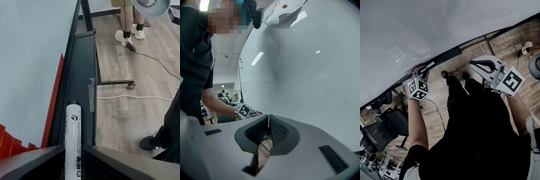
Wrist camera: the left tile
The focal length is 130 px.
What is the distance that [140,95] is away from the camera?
0.91 metres

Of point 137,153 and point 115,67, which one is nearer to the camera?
point 137,153

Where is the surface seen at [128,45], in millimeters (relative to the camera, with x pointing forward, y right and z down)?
(1157, 370, -422)

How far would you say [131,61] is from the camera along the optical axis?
1.09 m

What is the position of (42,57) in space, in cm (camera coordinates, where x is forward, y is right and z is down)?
(12.9, -5.2, -3.5)

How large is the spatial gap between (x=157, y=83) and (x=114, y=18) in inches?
40.77

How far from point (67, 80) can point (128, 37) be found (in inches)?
47.28

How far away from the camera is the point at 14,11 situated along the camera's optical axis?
83 mm

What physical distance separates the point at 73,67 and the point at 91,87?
49 millimetres

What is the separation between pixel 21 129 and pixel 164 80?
1.09 meters

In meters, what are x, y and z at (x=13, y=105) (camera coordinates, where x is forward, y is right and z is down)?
(0.082, -0.056, 0.012)

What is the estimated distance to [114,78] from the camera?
1.02 m

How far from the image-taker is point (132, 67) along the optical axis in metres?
1.05

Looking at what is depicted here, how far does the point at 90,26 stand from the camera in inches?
23.39

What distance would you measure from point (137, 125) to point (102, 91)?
0.35 metres

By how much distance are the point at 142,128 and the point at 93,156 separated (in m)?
0.81

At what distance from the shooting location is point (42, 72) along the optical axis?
127 mm

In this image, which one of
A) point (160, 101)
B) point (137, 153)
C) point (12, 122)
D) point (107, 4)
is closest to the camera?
point (12, 122)

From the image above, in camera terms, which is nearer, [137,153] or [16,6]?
[16,6]

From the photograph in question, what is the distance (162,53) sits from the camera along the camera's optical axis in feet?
3.59

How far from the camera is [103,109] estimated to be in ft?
2.93

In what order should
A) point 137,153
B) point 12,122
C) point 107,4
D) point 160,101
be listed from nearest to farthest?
point 12,122
point 137,153
point 160,101
point 107,4

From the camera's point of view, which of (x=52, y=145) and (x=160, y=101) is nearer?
(x=52, y=145)
